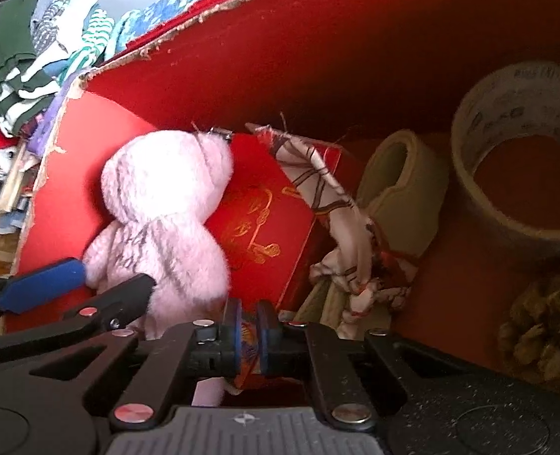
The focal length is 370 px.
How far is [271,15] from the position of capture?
0.134m

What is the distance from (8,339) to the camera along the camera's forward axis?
100 mm

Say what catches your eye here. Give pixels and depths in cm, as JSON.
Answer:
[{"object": "big tape roll", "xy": [543, 159], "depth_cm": 15.1}, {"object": "beige roll", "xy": [398, 174], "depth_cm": 17.6}, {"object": "pine cone", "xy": [553, 329], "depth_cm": 11.1}, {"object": "patterned cloth", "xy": [344, 209], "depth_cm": 15.4}]

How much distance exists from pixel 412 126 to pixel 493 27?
8.2 centimetres

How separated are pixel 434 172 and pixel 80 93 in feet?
0.696

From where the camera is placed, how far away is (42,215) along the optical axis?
7.20 inches

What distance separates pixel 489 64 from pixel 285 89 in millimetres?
102

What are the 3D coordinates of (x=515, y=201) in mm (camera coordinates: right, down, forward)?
(118, -12, 158)

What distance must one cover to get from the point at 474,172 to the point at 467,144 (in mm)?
29

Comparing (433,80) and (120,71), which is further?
(120,71)

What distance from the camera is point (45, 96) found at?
1.644 feet

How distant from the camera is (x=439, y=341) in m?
0.162

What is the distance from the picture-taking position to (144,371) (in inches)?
2.70

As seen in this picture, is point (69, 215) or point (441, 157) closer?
point (441, 157)

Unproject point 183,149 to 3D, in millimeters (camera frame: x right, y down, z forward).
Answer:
(-48, -39, 181)

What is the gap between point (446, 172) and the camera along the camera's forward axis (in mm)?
178

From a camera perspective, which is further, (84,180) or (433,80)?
(84,180)

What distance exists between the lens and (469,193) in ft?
0.424
